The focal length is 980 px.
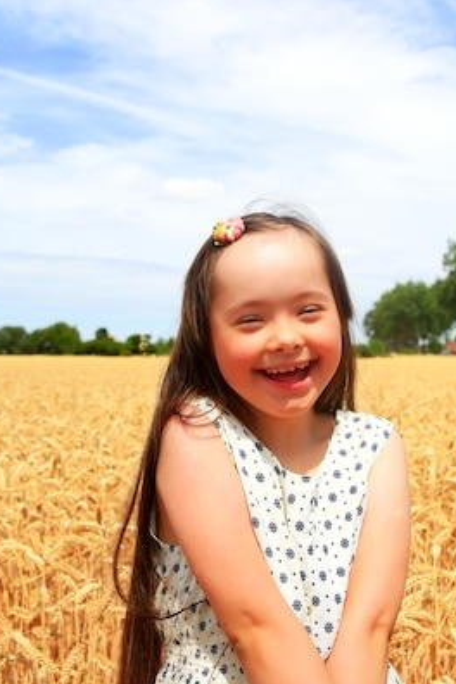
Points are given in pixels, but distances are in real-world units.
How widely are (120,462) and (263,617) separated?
4.91 metres

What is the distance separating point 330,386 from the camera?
2.27 metres

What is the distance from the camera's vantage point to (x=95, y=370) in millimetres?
36934

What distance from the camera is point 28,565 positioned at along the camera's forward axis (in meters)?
3.98

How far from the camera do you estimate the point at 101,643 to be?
3780 millimetres

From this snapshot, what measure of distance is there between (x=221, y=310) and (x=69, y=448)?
651cm

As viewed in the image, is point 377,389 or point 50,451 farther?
point 377,389

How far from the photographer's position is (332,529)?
6.62 ft

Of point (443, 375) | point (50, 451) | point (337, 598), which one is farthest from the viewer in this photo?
point (443, 375)

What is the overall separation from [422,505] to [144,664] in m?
3.26

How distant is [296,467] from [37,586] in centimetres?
211

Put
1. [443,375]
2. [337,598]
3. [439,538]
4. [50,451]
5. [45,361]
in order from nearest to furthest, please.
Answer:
[337,598], [439,538], [50,451], [443,375], [45,361]

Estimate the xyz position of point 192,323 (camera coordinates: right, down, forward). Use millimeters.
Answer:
(-76, -39, 2099)

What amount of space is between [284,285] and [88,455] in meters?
5.04

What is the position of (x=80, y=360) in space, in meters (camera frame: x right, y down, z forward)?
(-7.67, 0.95, 50.96)

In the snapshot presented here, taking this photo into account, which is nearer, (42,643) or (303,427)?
(303,427)

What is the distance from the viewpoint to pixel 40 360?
5233 centimetres

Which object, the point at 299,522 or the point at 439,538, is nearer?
the point at 299,522

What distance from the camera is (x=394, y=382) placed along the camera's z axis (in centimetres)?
2198

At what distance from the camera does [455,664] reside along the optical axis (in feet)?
11.5

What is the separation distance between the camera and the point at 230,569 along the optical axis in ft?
5.99

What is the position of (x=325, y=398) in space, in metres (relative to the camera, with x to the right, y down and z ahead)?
(0.23, 0.13, 2.27)

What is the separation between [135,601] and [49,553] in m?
1.80
